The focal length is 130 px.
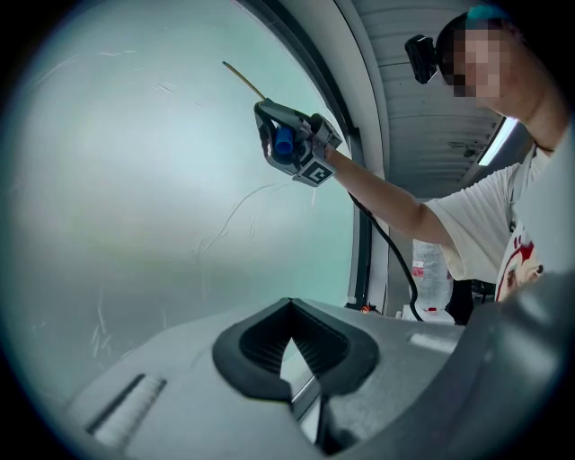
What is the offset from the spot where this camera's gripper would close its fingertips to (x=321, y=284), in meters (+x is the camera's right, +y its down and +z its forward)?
(0.120, 0.165, 0.406)

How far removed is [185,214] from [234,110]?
0.684 feet

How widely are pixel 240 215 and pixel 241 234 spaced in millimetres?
33

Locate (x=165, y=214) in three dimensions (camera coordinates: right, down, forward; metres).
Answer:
(-0.148, -0.019, 0.129)

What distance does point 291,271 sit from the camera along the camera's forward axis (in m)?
0.34

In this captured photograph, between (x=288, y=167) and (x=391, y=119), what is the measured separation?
2.07 metres

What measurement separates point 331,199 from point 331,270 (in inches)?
13.28

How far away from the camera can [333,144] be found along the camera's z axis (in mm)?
263

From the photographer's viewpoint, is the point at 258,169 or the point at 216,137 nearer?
the point at 216,137

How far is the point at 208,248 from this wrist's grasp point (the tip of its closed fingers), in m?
0.14

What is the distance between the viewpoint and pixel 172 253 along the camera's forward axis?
13.4cm

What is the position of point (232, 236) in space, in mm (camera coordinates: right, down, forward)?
(-91, 10, 207)

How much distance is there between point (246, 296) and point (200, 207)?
0.17 m

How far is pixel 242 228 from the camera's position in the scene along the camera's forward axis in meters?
0.22

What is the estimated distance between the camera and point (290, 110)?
7.59 inches

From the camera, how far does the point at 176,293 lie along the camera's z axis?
0.13 m

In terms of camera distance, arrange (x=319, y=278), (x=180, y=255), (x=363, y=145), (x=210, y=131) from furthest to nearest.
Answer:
1. (x=363, y=145)
2. (x=319, y=278)
3. (x=210, y=131)
4. (x=180, y=255)

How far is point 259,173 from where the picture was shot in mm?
250

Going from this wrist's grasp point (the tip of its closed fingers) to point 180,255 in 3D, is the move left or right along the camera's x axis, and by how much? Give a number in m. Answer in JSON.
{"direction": "left", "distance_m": 0.146}

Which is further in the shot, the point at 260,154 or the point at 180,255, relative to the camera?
the point at 260,154

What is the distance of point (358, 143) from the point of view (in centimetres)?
122.7

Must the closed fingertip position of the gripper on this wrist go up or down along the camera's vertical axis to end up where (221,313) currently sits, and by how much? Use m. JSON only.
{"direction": "down", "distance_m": 0.078}

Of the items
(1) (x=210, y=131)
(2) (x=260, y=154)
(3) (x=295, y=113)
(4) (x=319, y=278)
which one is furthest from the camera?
(4) (x=319, y=278)

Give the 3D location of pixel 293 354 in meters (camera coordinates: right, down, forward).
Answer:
(0.013, 0.411, 0.355)

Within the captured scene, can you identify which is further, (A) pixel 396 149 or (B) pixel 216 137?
(A) pixel 396 149

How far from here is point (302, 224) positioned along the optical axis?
38.4 centimetres

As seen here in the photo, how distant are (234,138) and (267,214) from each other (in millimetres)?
154
